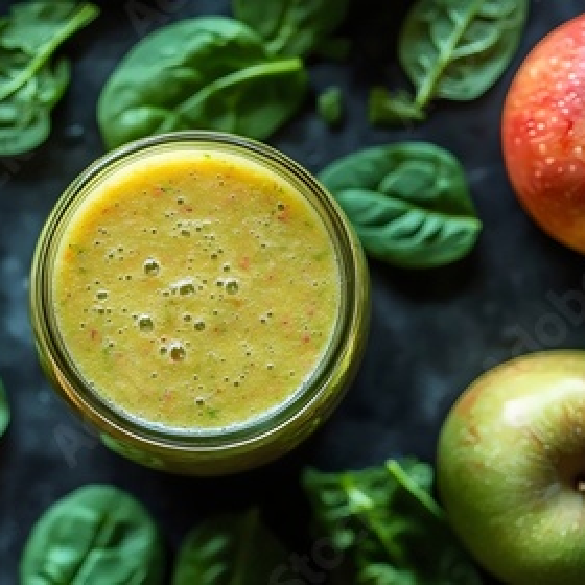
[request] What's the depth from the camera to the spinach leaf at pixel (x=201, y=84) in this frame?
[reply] 72.0 centimeters
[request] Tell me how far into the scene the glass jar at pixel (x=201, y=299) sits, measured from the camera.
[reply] 67.0 centimeters
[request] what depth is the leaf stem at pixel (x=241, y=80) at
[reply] 71.8 centimeters
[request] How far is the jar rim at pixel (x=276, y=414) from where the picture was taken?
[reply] 66.6 centimeters
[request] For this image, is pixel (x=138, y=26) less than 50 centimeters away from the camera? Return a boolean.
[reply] False
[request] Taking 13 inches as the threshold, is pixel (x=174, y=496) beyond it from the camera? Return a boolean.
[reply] True
